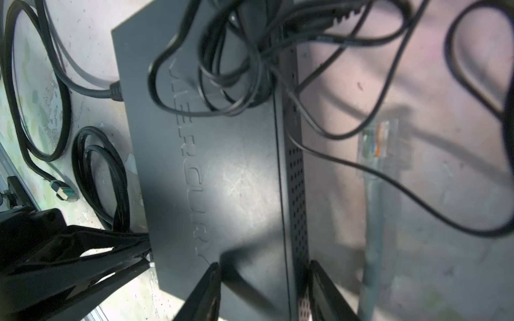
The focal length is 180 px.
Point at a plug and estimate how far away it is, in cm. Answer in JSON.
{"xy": [67, 194], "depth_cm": 22.6}
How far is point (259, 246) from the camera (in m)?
0.080
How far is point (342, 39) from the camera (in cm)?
6.9
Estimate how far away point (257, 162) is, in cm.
7.4
